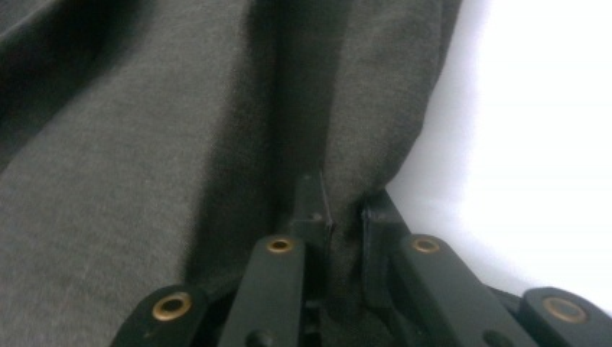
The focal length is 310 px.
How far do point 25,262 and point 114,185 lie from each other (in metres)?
0.05

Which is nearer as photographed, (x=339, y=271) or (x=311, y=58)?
(x=339, y=271)

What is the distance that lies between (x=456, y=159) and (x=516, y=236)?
39 millimetres

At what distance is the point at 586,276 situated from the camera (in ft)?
0.40

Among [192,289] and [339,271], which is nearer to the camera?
[192,289]

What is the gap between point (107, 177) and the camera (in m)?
0.15

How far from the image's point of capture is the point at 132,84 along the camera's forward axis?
0.17m

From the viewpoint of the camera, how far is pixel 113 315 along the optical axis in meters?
0.11

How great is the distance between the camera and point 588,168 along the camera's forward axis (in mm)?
123

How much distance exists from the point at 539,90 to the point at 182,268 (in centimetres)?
15.7

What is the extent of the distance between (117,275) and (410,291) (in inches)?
4.44

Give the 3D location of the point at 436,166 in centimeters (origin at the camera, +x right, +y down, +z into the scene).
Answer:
(5.9, -0.3, 14.1)

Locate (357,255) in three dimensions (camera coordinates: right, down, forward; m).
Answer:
(0.015, 0.024, 0.091)

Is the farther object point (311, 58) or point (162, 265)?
point (311, 58)

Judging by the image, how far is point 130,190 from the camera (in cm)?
13.9

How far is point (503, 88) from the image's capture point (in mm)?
135

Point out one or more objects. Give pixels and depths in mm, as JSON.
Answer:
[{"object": "cloth", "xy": [347, 239], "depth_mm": 92}]

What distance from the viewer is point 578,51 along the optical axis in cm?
12.8
